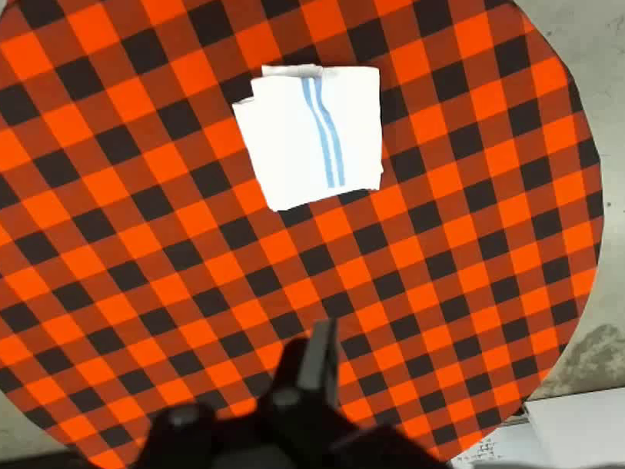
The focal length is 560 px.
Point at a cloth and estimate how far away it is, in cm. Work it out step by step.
Position in the image: (310, 115)
Edge pixels: (244, 139), (381, 134)
Size in the image = sqrt((381 - 244)^2 + (139 - 134)^2) = 137 px
Actual size ≈ 16.6 cm
Depth = focal length * actual size / size in the image = 560 * 16.6 / 137 = 67.9 cm
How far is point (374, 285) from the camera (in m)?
0.822
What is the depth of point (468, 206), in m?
0.779
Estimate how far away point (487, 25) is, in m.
0.669
